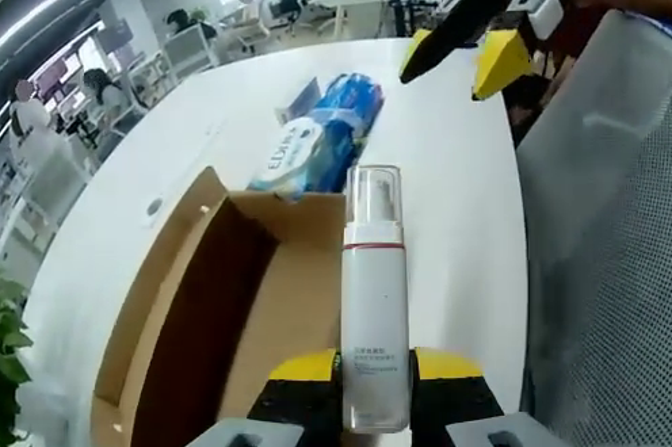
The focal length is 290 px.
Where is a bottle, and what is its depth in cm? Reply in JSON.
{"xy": [374, 293], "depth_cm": 11.6}
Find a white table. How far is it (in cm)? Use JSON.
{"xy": [464, 251], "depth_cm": 29.4}
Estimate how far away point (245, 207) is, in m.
0.28
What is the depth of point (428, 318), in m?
0.26
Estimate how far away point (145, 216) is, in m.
0.42
